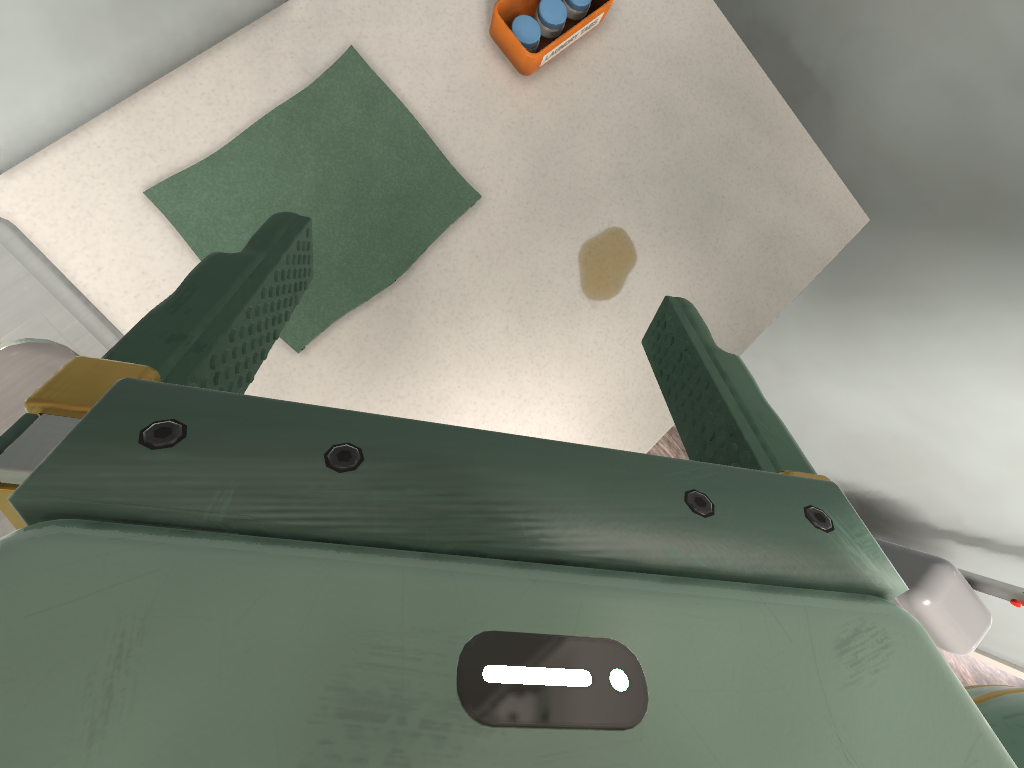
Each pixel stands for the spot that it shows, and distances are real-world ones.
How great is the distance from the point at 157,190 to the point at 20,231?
0.118 meters

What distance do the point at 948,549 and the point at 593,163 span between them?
4.347ft

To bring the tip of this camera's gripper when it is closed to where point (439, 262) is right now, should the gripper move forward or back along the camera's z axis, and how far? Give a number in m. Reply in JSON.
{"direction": "forward", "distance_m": 0.352}

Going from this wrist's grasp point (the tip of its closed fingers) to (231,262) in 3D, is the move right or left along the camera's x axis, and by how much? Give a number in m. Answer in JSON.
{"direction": "left", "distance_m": 0.058}

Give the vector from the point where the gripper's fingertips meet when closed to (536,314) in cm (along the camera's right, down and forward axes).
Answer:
(3.3, -4.7, 37.4)

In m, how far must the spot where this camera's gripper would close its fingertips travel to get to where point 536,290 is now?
0.384

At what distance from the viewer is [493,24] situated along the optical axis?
0.505 metres

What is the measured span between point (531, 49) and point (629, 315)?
1.045ft

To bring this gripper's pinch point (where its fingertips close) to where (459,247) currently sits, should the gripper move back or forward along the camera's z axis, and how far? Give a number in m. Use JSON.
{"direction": "forward", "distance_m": 0.358}

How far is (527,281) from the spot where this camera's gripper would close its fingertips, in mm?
384

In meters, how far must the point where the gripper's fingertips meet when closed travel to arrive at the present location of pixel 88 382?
0.104

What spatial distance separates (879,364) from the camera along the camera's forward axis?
36.14 inches

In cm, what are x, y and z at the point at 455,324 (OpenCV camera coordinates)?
(-6.1, -6.4, 50.2)

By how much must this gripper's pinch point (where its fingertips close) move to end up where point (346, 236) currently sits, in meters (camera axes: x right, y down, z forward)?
(-0.165, -0.120, 0.327)

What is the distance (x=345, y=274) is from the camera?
474 millimetres

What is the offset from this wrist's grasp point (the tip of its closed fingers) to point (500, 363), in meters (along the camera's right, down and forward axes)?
(-0.007, 0.009, 0.362)

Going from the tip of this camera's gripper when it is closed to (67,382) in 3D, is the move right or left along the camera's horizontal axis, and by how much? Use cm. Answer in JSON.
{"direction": "left", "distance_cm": 5.9}

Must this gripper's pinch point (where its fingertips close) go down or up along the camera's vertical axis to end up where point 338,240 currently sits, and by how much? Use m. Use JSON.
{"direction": "up", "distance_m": 0.115}

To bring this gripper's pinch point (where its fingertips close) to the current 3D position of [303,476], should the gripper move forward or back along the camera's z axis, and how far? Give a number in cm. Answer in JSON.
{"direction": "back", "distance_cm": 9.4}

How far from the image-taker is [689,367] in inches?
5.20
